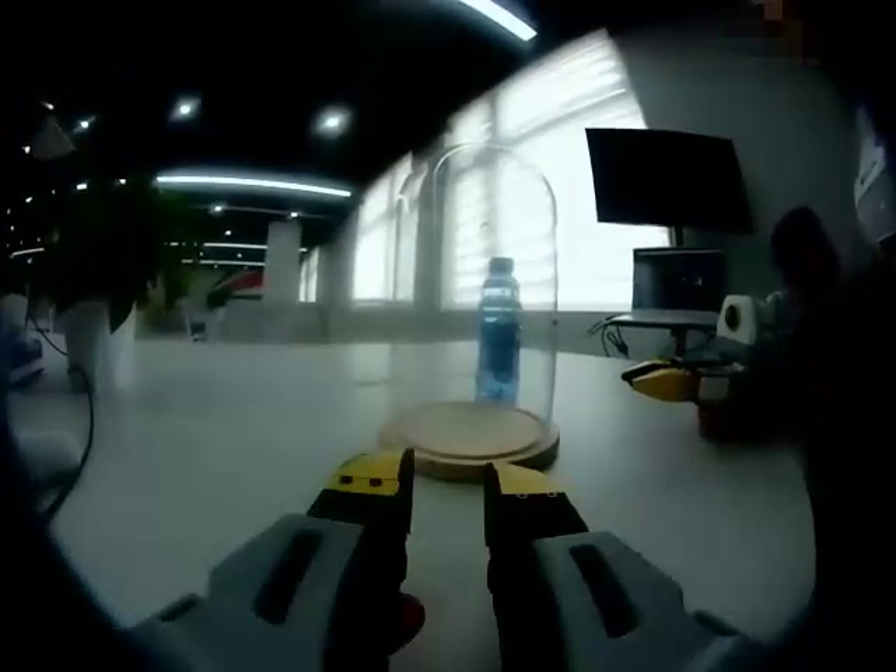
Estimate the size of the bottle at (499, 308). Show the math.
Physical size ≈ 12.3 cm
Edges: (496, 400), (502, 258)
Size in the image = √((502 − 496)² + (400 − 258)²) = 142 px
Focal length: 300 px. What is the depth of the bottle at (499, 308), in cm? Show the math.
Depth = focal length × physical size ÷ size in the image = 300 × 12.3 ÷ 142 = 26.0 cm
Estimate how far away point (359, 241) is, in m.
4.278
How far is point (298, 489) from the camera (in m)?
0.161
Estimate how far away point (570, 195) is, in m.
1.487
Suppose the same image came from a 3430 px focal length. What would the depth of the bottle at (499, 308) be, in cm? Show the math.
Depth = focal length × physical size ÷ size in the image = 3430 × 12.3 ÷ 142 = 297.1 cm
